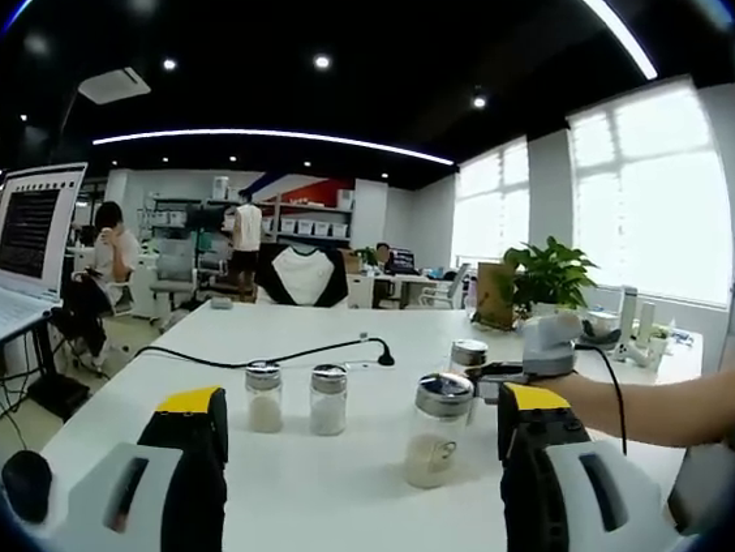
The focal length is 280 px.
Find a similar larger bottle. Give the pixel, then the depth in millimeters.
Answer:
(434, 429), 215 millimeters

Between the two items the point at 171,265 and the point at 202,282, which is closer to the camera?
the point at 171,265

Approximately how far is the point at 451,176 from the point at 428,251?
58.54 inches

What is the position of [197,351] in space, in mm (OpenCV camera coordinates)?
(-362, 164, 488)

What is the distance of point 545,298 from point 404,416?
2.429 ft

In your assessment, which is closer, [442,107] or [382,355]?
[382,355]

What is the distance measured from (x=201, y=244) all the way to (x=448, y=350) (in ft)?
11.768

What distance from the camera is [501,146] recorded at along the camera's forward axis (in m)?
3.163

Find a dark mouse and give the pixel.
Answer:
[28, 484]

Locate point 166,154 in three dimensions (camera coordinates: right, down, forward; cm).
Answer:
(-405.3, -241.1, 400.2)

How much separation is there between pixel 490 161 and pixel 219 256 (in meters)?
4.160

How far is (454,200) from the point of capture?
14.299 ft

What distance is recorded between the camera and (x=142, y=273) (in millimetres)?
2279

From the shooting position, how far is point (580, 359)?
59.2cm

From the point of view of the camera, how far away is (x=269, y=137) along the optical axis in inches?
162.07

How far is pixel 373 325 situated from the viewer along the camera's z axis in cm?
91.7

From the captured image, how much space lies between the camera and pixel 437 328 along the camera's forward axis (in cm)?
93.7

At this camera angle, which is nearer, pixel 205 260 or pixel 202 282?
pixel 202 282

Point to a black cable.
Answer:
(301, 352)

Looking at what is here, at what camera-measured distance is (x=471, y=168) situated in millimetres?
3932

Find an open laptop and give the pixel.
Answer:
(17, 240)
